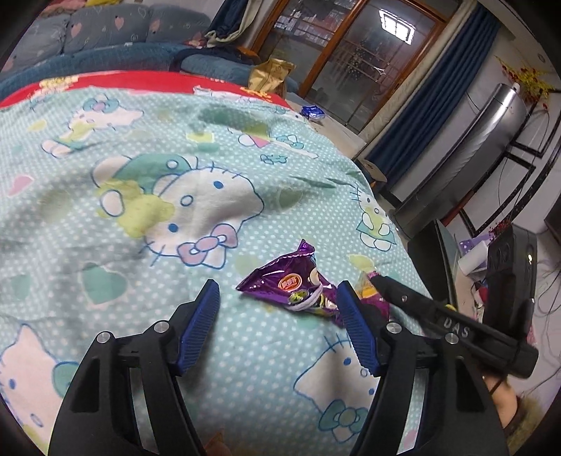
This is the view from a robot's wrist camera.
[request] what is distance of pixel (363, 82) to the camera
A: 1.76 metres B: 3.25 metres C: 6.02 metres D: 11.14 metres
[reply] A
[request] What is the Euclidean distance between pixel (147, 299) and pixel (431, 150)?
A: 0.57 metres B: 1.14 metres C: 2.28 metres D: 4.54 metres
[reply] C
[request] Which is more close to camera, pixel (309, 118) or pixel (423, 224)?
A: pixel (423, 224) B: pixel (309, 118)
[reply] B
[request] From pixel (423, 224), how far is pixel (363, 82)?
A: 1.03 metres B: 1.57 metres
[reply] B
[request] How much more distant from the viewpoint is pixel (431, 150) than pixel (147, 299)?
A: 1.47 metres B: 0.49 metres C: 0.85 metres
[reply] A
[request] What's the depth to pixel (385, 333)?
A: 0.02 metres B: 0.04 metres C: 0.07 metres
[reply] C
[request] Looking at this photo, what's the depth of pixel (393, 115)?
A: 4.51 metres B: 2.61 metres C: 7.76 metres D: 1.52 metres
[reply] D
